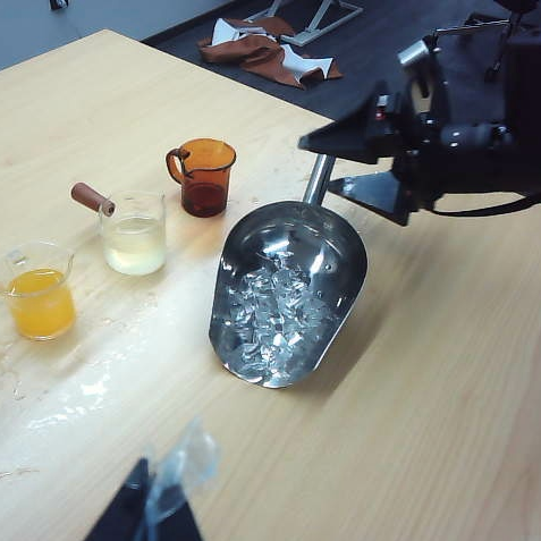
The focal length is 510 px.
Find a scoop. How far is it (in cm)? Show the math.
Location: (290, 284)
Edges: (226, 238), (355, 299)
Size in pixels = √((355 − 226)² + (299 − 238)²) = 143 px
True size ≈ 12.3 cm
Depth = focal length × true size / size in pixels = 510 × 12.3 / 143 = 43.9 cm
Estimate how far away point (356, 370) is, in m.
0.417
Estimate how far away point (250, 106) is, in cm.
70.6
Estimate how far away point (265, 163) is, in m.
0.613
